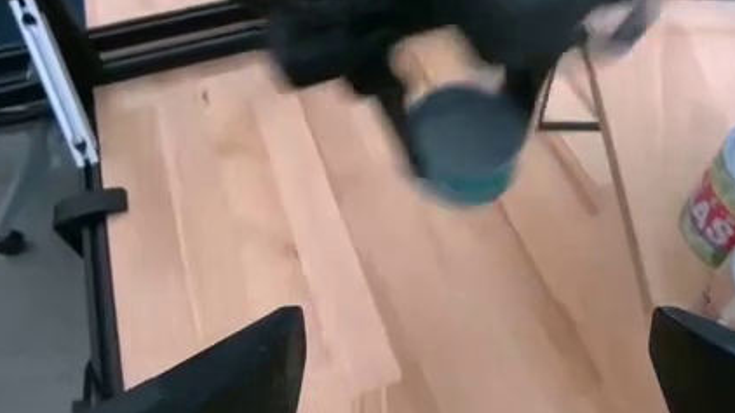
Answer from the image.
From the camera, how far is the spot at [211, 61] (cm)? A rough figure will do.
I'd say 65 centimetres.

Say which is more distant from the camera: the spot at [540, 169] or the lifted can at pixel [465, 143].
The spot at [540, 169] is more distant.

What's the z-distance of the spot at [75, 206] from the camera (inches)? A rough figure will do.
21 inches.

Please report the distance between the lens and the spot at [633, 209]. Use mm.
319 millimetres or so.

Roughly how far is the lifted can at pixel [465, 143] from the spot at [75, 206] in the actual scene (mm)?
The distance is about 381 millimetres.

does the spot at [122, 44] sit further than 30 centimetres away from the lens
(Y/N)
Y.

